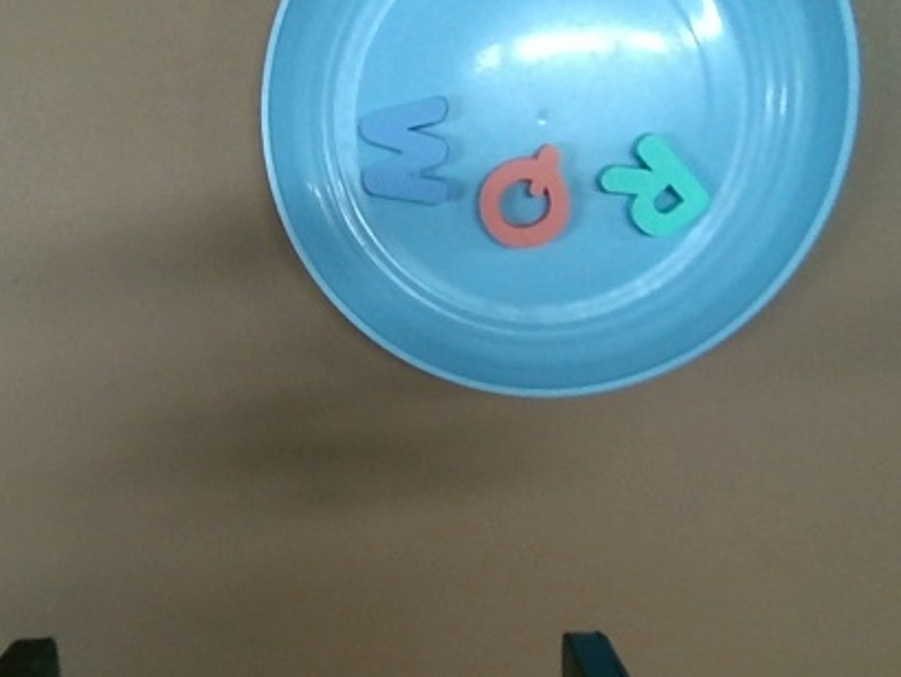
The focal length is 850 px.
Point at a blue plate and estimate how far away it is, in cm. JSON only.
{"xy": [563, 78], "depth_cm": 30.0}
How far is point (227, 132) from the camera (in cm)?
32.8
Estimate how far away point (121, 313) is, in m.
0.354
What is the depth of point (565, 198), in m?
0.304
